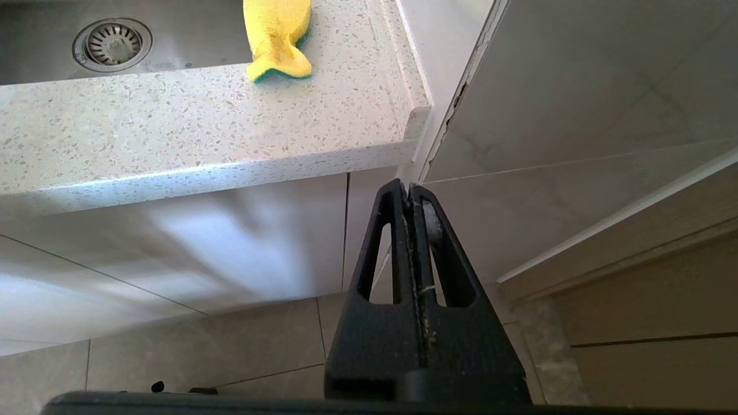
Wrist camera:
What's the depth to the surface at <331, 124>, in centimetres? 30.7cm
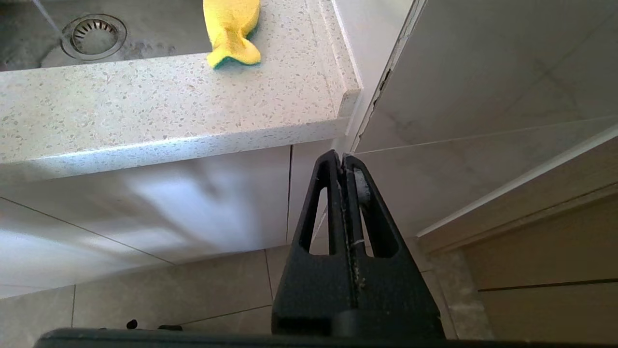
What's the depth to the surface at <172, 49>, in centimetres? 57.1cm
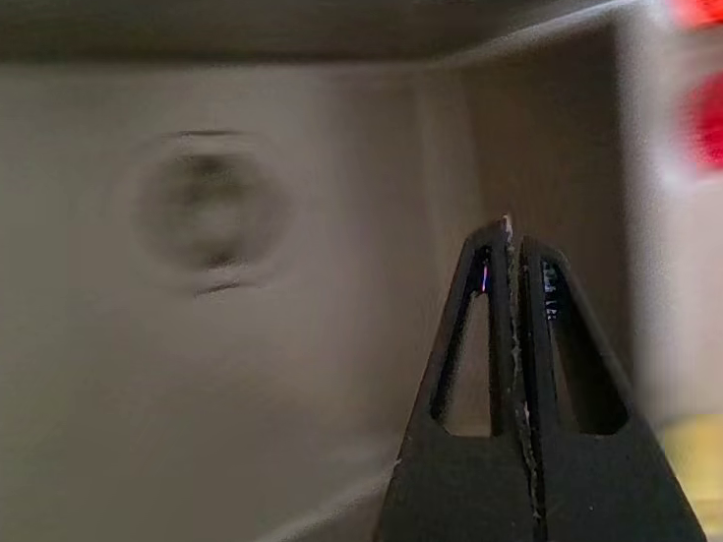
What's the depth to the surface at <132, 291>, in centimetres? 43.1cm
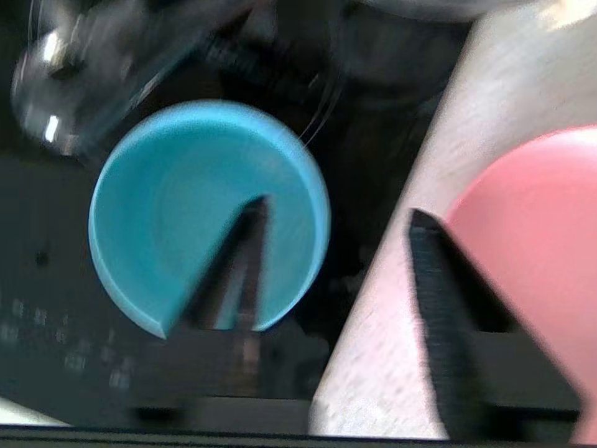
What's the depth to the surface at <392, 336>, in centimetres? 25.1cm
